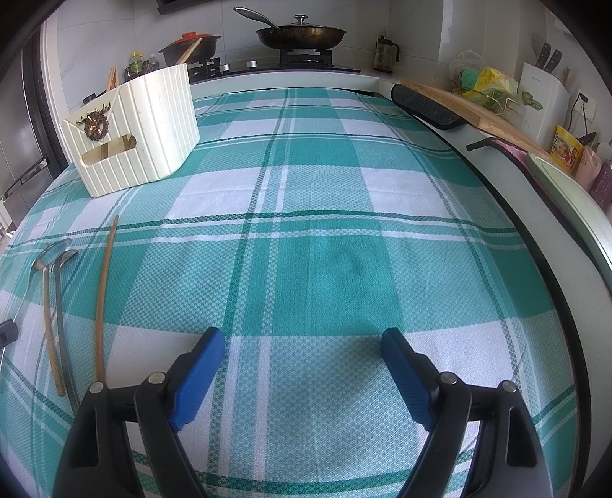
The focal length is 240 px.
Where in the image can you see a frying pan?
[301, 34]

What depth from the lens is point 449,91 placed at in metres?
0.49

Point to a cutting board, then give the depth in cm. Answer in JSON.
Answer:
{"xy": [459, 107], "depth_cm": 22.6}

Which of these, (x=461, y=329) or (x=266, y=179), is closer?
(x=461, y=329)

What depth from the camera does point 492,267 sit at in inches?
5.67

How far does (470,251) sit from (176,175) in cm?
30.0

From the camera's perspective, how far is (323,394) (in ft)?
0.32

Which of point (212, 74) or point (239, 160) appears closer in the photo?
point (239, 160)

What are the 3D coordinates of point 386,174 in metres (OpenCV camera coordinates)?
(0.086, -0.092, 0.216)

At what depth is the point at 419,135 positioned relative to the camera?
308 millimetres

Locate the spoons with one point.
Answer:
(57,256)

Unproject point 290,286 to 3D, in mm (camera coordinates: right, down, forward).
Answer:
(-7, 13, 137)

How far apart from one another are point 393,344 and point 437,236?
0.363ft

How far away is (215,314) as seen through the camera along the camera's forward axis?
0.13m

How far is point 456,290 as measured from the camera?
0.13 meters

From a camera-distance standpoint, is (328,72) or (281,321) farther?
(328,72)

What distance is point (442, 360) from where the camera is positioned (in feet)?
0.34

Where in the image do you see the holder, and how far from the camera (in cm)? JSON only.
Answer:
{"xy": [134, 126], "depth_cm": 16.2}

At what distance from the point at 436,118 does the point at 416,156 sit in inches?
4.61

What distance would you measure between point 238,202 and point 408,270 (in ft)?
0.47

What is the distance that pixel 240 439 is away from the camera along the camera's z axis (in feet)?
0.28
